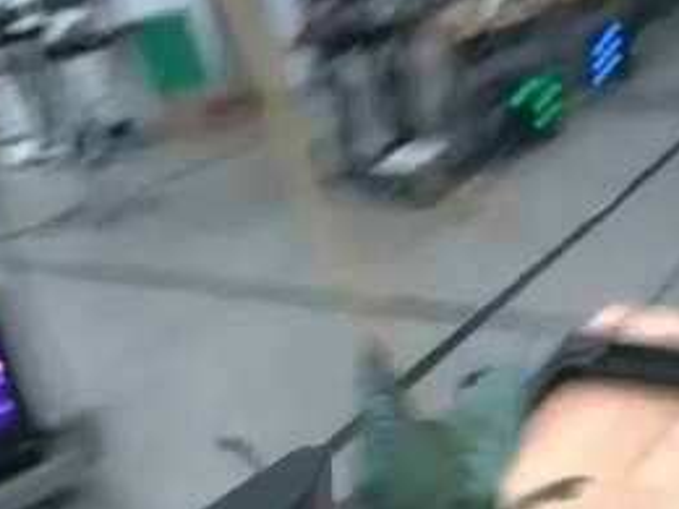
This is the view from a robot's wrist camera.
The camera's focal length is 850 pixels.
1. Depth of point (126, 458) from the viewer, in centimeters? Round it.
approx. 261cm
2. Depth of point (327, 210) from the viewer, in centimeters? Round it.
approx. 469cm
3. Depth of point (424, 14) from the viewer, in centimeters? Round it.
approx. 485cm
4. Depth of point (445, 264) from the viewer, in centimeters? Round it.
approx. 355cm
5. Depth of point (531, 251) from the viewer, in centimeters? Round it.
approx. 349cm
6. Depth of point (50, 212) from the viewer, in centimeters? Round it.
approx. 554cm
